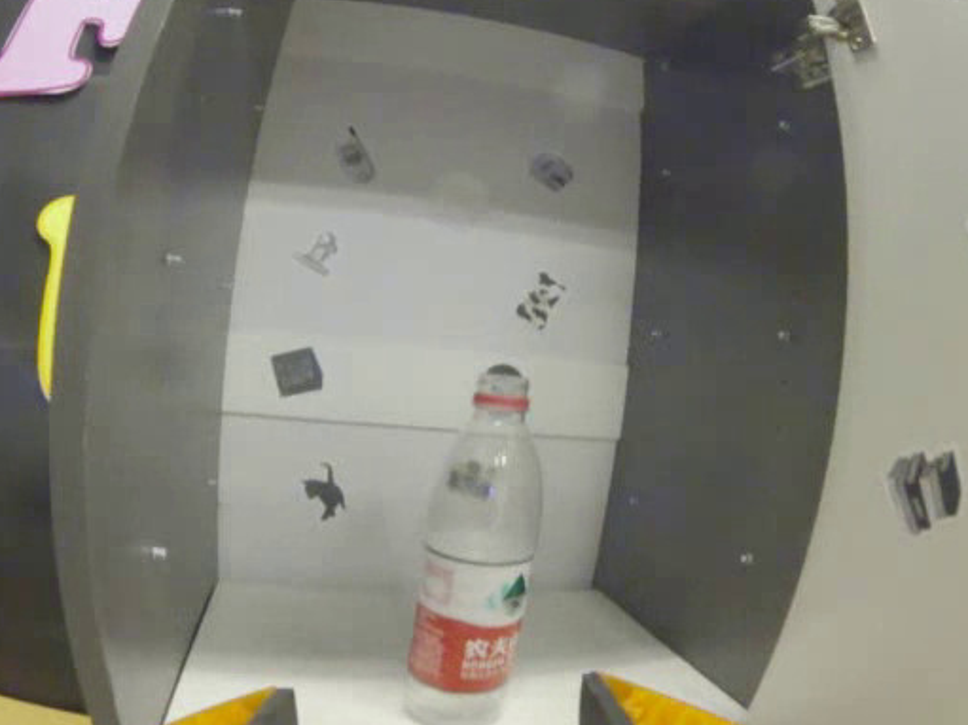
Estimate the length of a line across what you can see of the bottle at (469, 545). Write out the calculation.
Physical size ~ 5.9 cm
Edge pixels: (422, 539), (533, 555)
Size in pixels = sqrt((533 - 422)**2 + (555 - 539)**2) = 112 px
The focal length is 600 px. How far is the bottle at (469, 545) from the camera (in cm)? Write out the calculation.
Distance from the camera = focal length * physical size / size in pixels = 600 * 5.9 / 112 = 31.6 cm
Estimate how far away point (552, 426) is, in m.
0.527
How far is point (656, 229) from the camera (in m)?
0.509
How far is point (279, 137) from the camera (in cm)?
48.1
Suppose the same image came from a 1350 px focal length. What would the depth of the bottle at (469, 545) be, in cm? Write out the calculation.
Distance from the camera = focal length * physical size / size in pixels = 1350 * 5.9 / 112 = 71.1 cm
